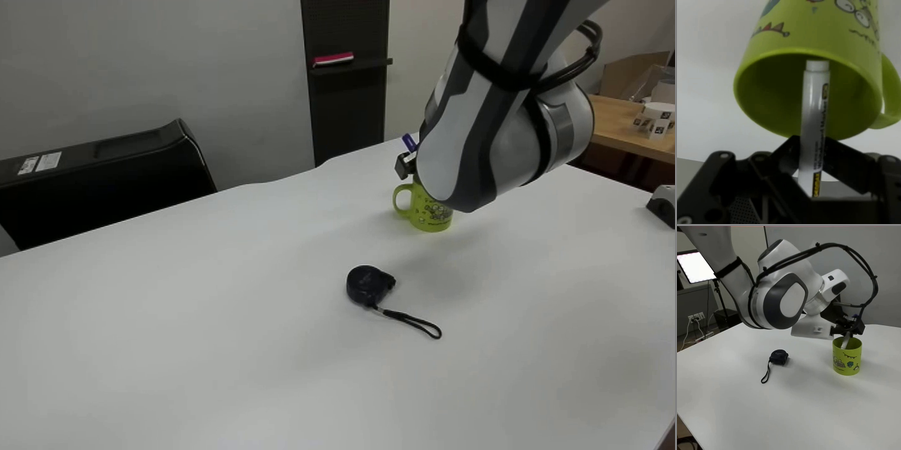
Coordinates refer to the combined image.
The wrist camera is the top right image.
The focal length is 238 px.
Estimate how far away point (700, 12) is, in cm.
21.9
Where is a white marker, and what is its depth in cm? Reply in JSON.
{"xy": [815, 110], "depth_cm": 13.4}
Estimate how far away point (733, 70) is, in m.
0.28
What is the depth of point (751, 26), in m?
0.22
